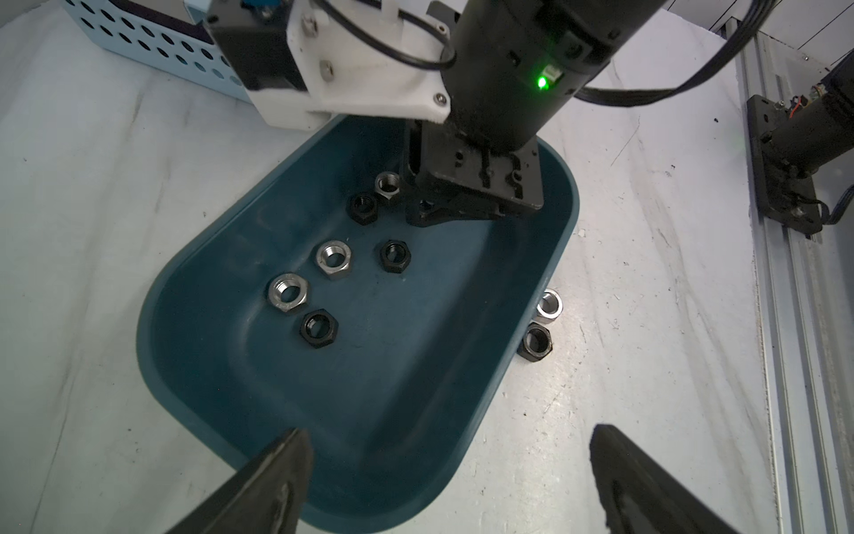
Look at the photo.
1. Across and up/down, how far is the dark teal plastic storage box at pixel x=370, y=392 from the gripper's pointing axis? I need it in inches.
1.7 in left, 2.6 in down.
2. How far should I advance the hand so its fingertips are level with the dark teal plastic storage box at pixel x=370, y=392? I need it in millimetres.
74 mm.
